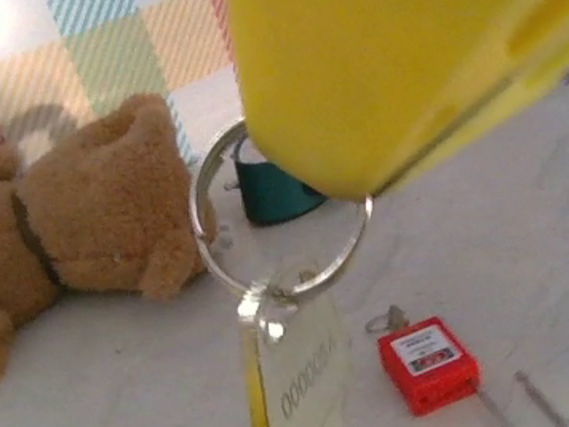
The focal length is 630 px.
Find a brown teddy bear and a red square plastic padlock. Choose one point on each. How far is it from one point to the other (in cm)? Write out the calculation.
Brown teddy bear: pixel (95, 218), depth: about 42.7 cm
Red square plastic padlock: pixel (432, 367), depth: about 31.8 cm
Offset across the image: about 22.5 cm
Depth offset = 42.7 - 31.8 = 10.9 cm
Distance = sqrt(offset across the image^2 + depth offset^2) = sqrt(22.5^2 + 10.9^2) = 25.0 cm
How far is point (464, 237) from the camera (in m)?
0.449
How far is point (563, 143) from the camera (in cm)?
54.1
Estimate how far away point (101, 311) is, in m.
0.472
